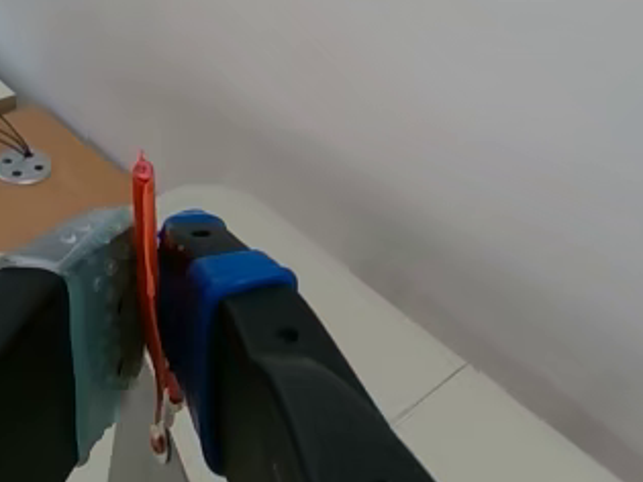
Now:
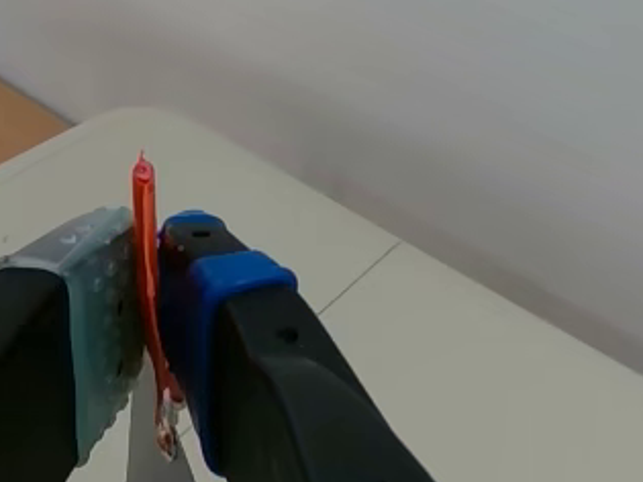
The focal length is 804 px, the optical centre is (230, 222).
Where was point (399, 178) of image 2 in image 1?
[463, 287]
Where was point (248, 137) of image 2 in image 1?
[311, 222]
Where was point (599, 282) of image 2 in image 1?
out of view
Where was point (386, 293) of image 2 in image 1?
[449, 418]
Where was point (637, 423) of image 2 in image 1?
out of view
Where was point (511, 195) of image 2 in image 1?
[581, 323]
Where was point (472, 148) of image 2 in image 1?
[546, 270]
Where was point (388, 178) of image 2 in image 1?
[453, 286]
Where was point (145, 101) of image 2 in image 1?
[211, 169]
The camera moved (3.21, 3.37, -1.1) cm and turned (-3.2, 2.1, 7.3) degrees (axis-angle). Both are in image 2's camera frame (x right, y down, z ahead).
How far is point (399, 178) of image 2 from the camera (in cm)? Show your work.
Same point in image 1: (463, 287)
Lens distortion: small
Corrected for the turn = (463, 287) rotated by (3.2, -2.1, -7.3) degrees = (434, 214)
Disparity in y = 214 - 178 = 36 px
Pixels from centre = 214 - 222 = -8 px
Depth = (focal length * move down - pixels from centre * move ahead) / disparity = (804 * 3.37 - (-8) * (-1.1)) / 36 = (2709.48 - 8.8) / 36 = 2700.68 / 36 = 75.0 cm
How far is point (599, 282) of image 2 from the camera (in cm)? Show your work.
Same point in image 1: out of view, so can't triangulate
Estimated depth: about 66.8 cm
